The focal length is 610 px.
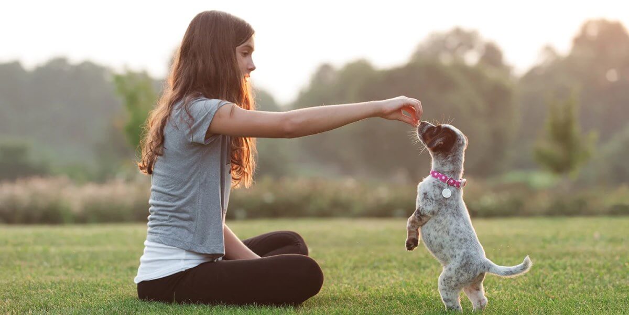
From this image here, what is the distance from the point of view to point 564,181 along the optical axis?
20.4m

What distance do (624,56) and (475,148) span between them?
2060cm

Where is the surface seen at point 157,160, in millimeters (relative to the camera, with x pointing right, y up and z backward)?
(-910, -17, -3527)

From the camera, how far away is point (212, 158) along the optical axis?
136 inches

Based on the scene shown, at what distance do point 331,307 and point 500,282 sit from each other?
1.57m

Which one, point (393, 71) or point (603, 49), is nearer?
point (393, 71)

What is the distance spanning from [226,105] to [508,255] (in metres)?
3.99

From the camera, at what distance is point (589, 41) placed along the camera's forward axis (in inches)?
1890

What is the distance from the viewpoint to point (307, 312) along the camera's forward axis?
11.4ft

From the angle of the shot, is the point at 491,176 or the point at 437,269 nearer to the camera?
the point at 437,269

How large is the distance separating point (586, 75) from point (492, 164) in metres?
15.2

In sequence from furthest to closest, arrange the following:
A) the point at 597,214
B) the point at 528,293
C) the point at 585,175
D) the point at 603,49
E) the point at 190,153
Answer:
1. the point at 603,49
2. the point at 585,175
3. the point at 597,214
4. the point at 528,293
5. the point at 190,153

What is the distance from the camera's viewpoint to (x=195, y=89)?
3457 millimetres

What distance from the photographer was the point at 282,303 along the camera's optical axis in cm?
359

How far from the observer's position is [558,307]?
143 inches

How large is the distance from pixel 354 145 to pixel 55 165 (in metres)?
15.4

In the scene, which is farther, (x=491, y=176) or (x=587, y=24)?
(x=587, y=24)

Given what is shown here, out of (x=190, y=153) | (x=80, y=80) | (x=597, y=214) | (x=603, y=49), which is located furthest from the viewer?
(x=603, y=49)

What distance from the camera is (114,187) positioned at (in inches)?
583

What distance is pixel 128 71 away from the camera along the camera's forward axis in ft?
69.8

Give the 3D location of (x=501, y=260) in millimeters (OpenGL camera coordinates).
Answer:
(1757, -963, -5723)

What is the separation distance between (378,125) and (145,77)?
13.2 metres

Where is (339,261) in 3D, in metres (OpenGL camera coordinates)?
(0.24, -1.01, -5.89)
